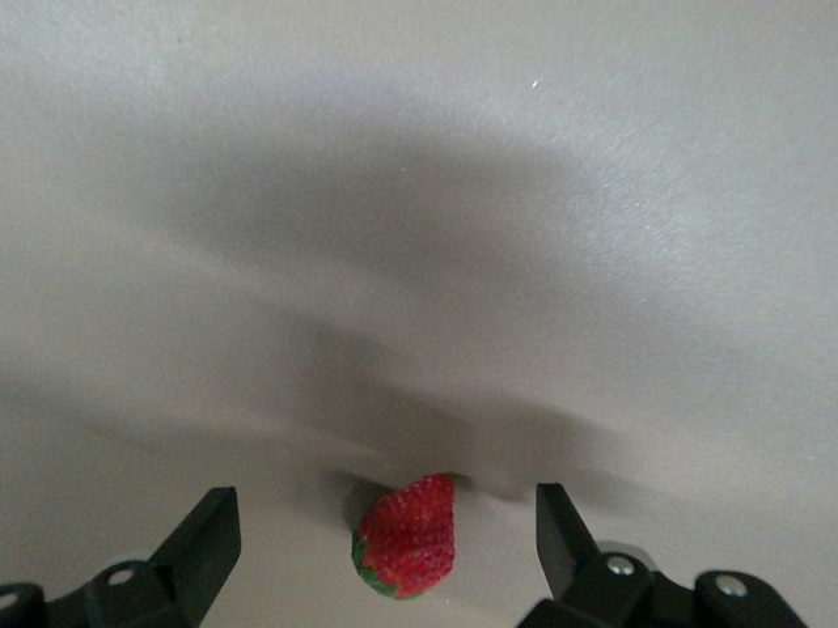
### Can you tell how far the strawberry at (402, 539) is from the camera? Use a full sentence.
Seen from the camera, the strawberry at (402, 539) lies at a depth of 5.8 inches.

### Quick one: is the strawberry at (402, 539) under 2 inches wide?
Yes

